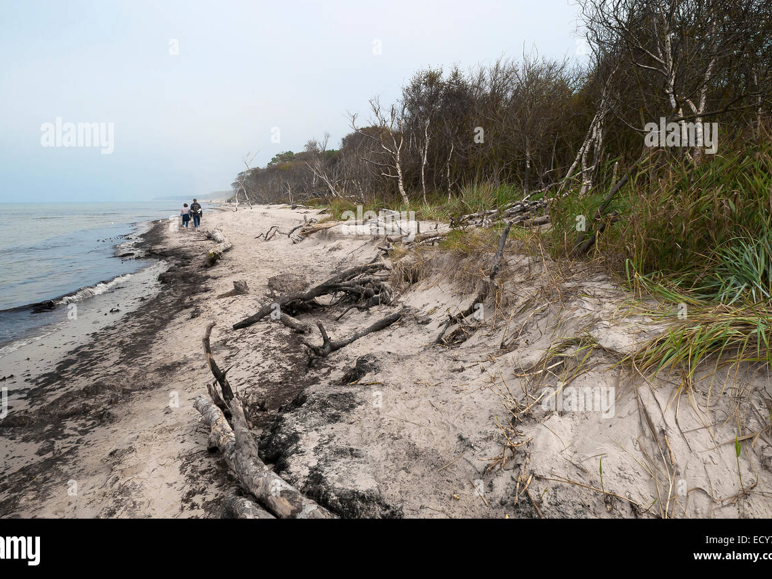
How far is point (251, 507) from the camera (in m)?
1.782
